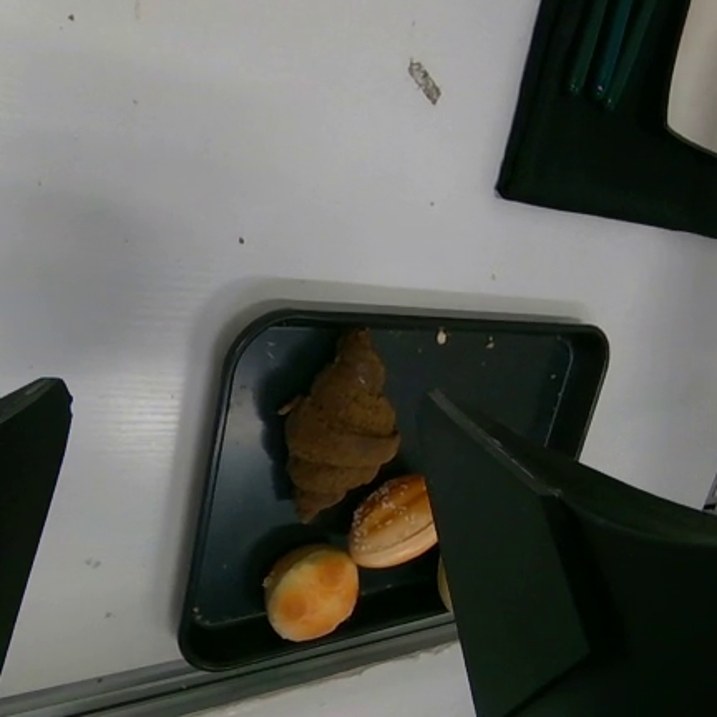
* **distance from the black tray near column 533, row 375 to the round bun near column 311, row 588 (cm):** 24.1
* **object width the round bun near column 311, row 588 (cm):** 6.2
